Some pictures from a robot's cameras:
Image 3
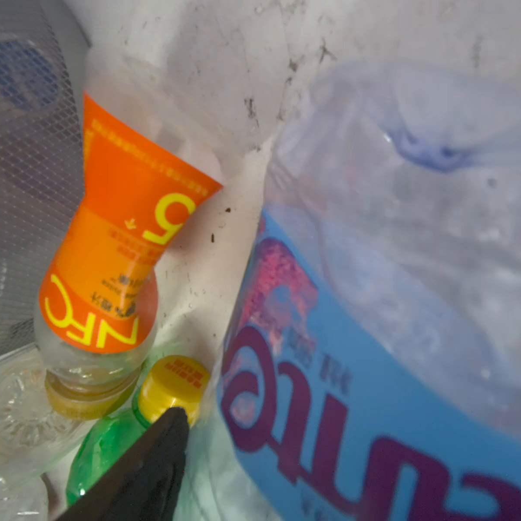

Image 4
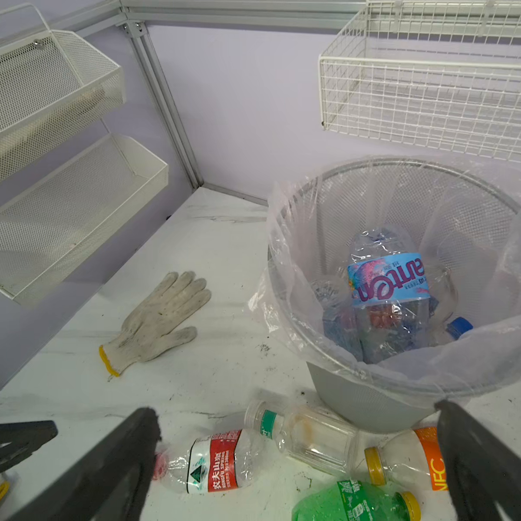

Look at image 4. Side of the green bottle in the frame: right.
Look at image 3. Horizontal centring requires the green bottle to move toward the right.
